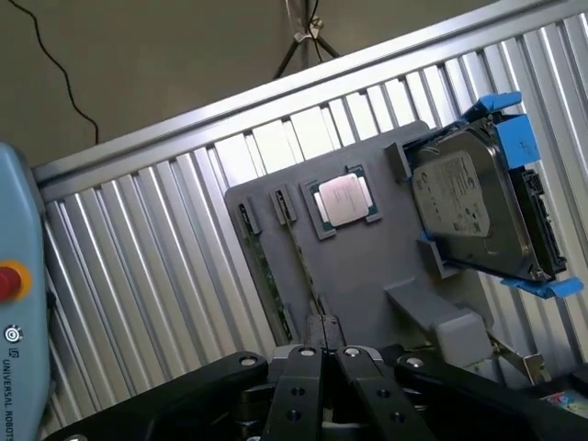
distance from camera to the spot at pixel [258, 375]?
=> It's roughly 10.1 centimeters from the lens.
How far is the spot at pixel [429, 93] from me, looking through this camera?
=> 35.4 centimeters.
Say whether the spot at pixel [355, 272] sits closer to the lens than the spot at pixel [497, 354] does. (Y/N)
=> N
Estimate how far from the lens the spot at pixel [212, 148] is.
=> Roughly 36.2 centimeters.
